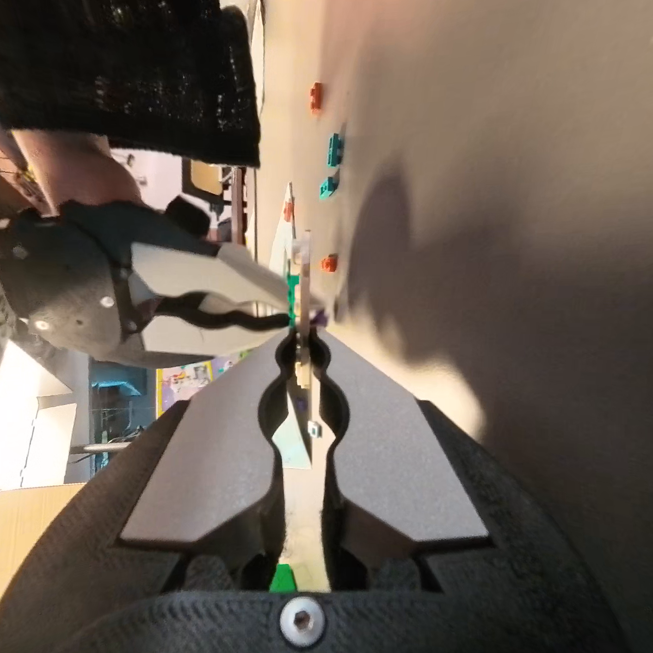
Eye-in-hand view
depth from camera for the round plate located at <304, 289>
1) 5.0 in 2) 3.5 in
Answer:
1
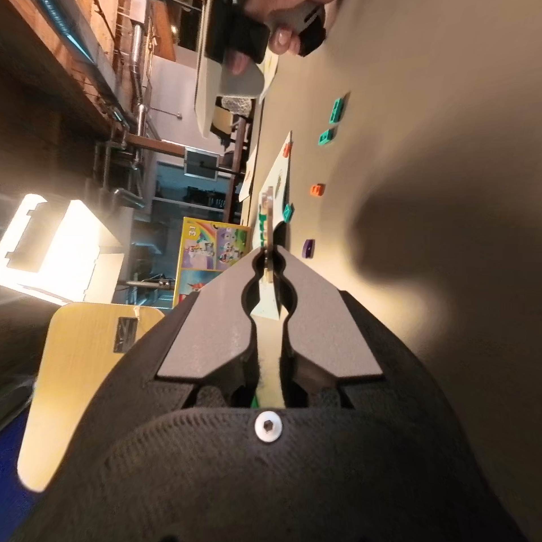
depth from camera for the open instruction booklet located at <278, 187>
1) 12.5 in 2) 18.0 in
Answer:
1
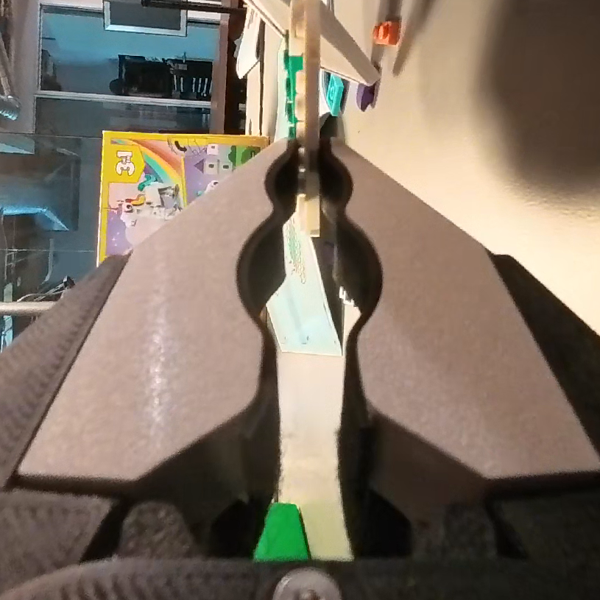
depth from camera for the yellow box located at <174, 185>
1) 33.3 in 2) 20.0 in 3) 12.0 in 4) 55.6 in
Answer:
2
